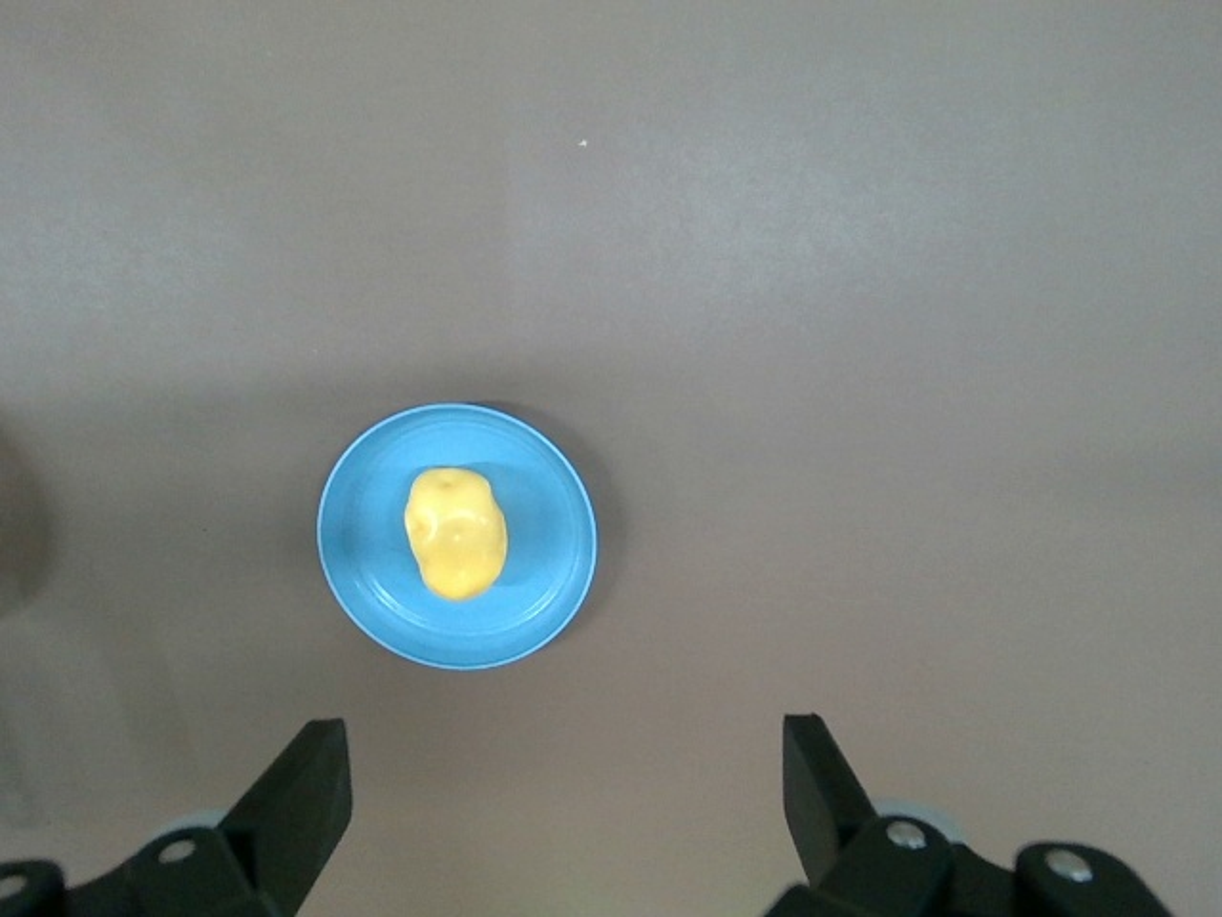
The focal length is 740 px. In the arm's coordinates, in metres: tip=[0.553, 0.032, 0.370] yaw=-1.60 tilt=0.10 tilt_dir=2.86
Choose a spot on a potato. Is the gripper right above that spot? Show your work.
Potato: pixel (459, 533)
Spot straight below the gripper: (608, 434)
Offset right in the image ~ -0.098 m
Offset up in the image ~ -0.057 m
Image right, in the arm's axes = (cos(yaw), sin(yaw)) = (cos(-1.60), sin(-1.60)) = (-0.029, -1.000)
Image up, in the arm's axes = (-sin(yaw), cos(yaw)) = (1.000, -0.029)
Move = offset right * image right + offset up * image up = -0.098 * (-0.029, -1.000) + (-0.057) * (1.000, -0.029) = (-0.054, 0.100) m
Target = tip + move = (0.553, 0.032) + (-0.054, 0.100) = (0.499, 0.132) m
Distance to move = sqrt((-0.054)**2 + 0.100**2) = 0.114 m
Lined up (within 0.02 m)? 0.114 >= 0.02, so no
